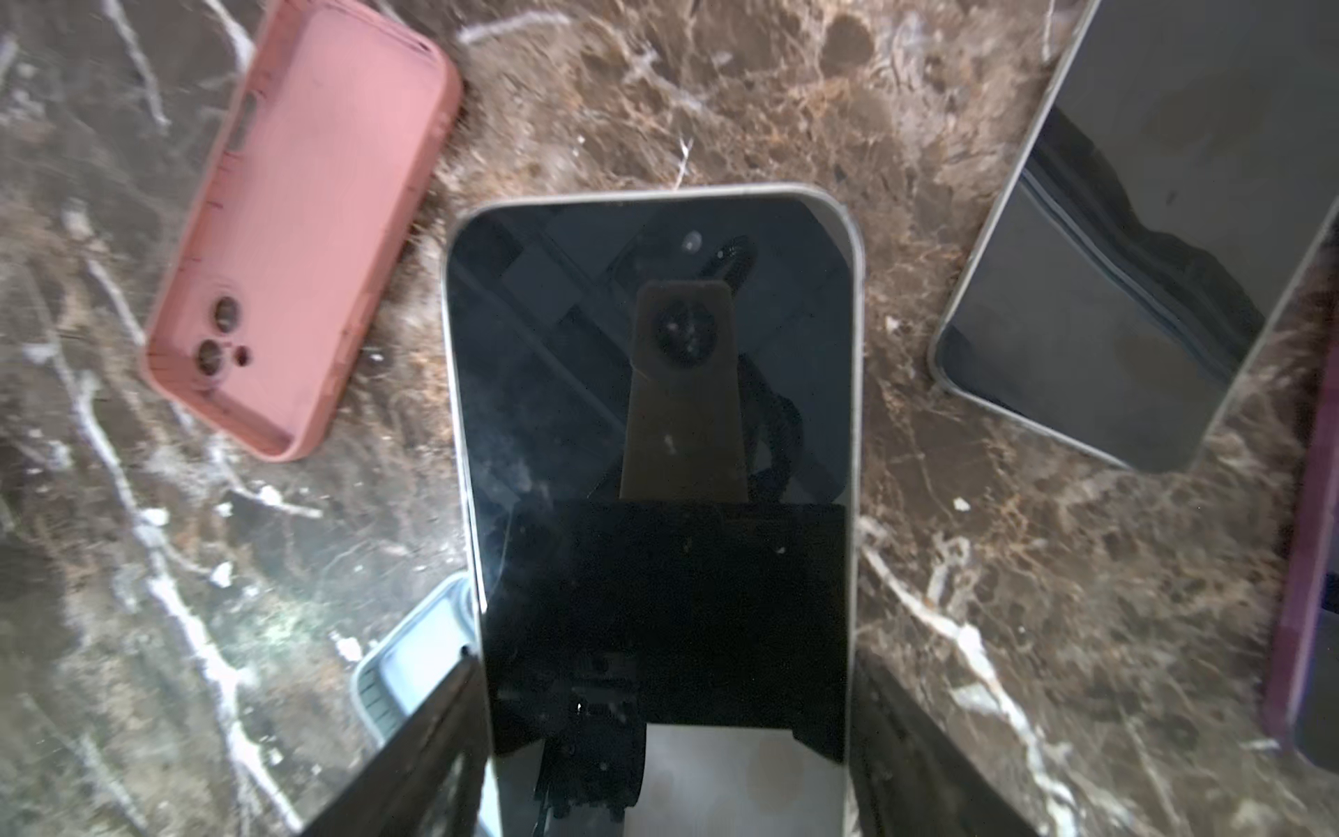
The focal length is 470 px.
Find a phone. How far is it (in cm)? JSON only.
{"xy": [653, 321], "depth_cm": 7.8}
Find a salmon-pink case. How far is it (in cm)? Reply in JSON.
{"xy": [346, 100], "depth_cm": 16.8}
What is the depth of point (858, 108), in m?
0.141
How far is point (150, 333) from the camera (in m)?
0.178
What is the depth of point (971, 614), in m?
0.141
